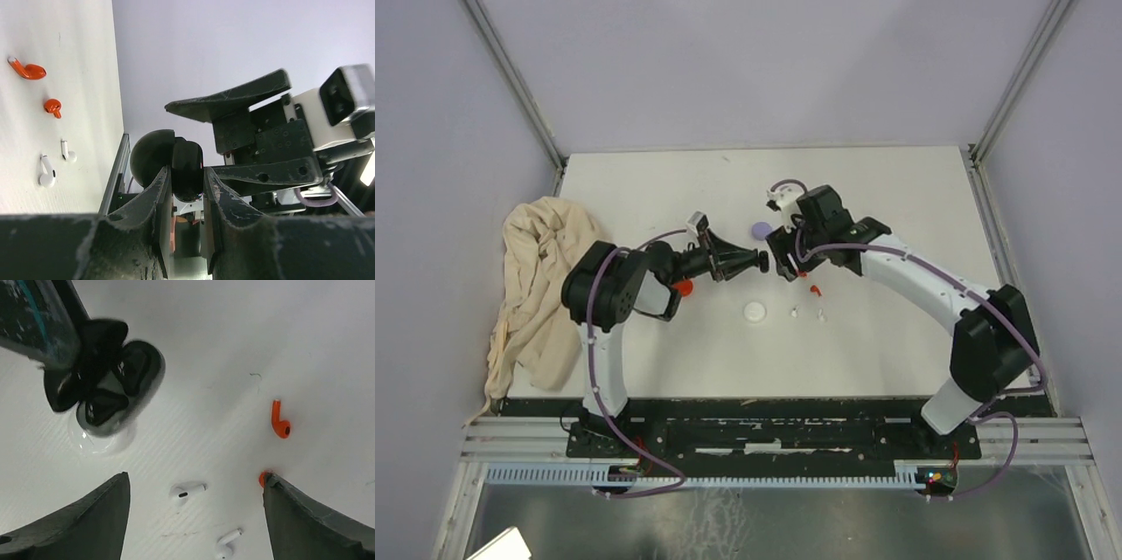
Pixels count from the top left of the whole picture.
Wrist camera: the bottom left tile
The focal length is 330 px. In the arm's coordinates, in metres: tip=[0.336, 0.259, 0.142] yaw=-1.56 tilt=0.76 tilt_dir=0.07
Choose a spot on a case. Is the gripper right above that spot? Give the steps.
Case: at (112, 379)
Going straight down, the gripper lands at: (206, 443)
Error right in the picture: about -0.036 m
Error up in the picture: about 0.045 m
Picture right, in the arm's axes = (cos(yaw), sin(yaw)) = (cos(-1.56), sin(-1.56)) = (0.011, -1.000)
Picture up, in the arm's axes = (-sin(yaw), cos(yaw)) = (1.000, 0.011)
Move = error right * picture right + error up * picture up = -0.036 * (0.011, -1.000) + 0.045 * (1.000, 0.011) = (0.045, 0.036) m
Goal = tip + move = (0.336, 0.259) + (0.045, 0.036) = (0.381, 0.295) m
Distance to move = sqrt(0.045^2 + 0.036^2) = 0.058 m
Lined up (within 0.02 m)? 0.058 >= 0.02, so no
